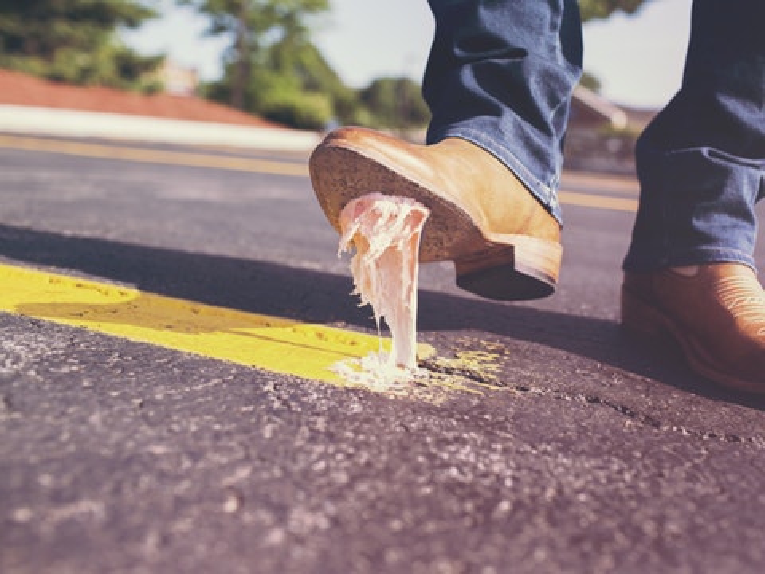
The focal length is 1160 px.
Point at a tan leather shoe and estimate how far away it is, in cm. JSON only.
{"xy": [456, 204], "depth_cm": 99.5}
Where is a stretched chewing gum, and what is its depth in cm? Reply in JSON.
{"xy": [386, 265], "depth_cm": 101.0}
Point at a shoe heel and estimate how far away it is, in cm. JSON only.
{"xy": [512, 270], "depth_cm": 107.9}
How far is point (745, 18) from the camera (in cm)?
113.6
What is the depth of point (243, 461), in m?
0.800
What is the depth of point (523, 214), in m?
1.104
